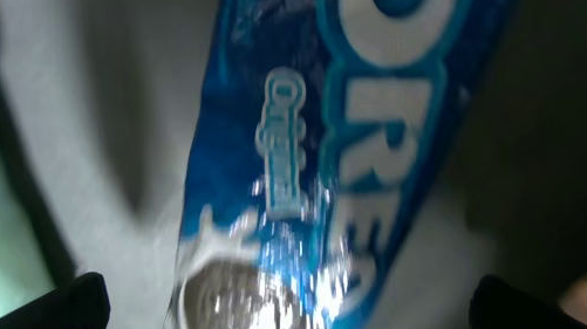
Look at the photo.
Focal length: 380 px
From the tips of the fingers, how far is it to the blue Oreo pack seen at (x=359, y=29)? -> approx. 2.5 inches
